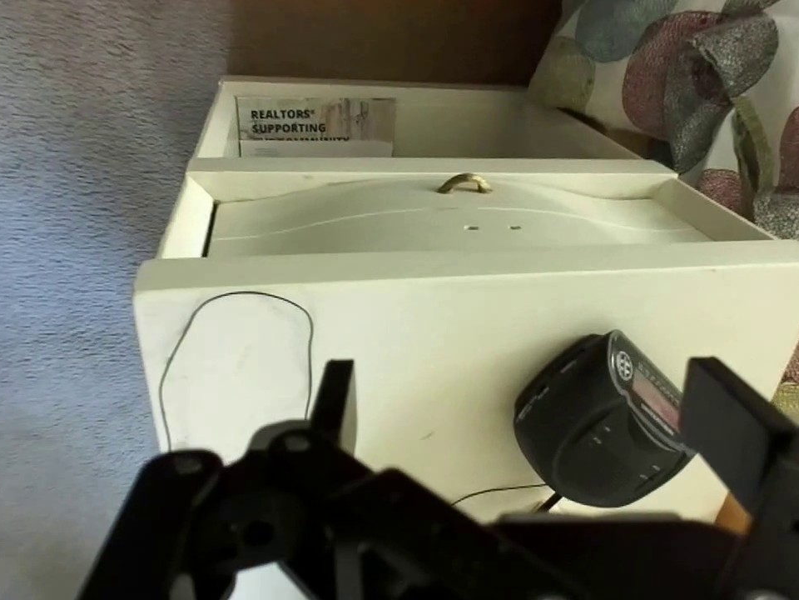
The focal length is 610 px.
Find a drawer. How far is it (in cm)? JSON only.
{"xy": [372, 222], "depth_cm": 49.7}
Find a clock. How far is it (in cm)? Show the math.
Position in the image: (597, 429)
Opposite edges: (540, 478), (664, 376)
Size in the image = √((664 − 540)² + (478 − 376)²) = 161 px
Real size ≈ 11.1 cm
Distance = focal length × real size / size in the image = 610 × 11.1 / 161 = 42.1 cm
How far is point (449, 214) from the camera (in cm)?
50.8
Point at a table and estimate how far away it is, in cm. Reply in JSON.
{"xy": [412, 351], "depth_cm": 39.0}
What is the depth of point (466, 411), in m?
0.42
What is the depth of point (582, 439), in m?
0.40
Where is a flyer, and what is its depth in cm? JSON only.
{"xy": [314, 121], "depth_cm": 91.3}
